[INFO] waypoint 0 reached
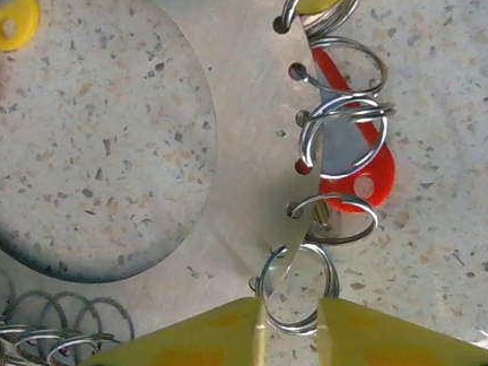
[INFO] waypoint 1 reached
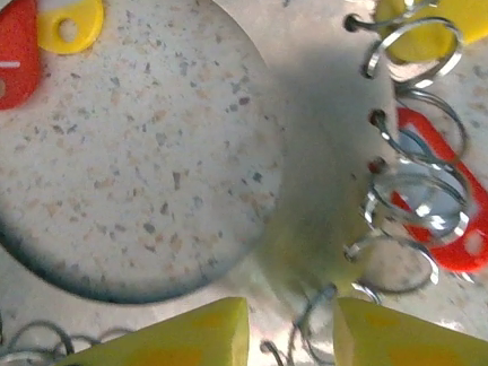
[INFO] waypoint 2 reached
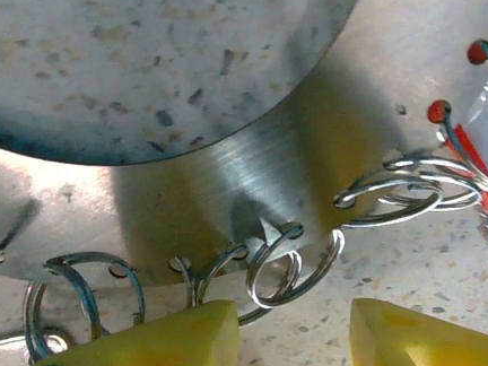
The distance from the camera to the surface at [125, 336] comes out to 3.0 inches.
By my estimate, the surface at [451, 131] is 3.5 inches from the camera.
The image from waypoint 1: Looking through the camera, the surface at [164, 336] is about 3.0 inches away.
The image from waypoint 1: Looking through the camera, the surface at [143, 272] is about 5.0 inches away.
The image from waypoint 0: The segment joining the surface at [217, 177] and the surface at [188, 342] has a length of 2.3 inches.
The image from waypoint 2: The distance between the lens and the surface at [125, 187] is 3.4 inches.
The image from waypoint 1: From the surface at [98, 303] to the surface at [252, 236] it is 1.9 inches.
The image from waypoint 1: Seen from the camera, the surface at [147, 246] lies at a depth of 4.9 inches.
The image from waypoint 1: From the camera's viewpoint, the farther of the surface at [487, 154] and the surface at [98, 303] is the surface at [98, 303].
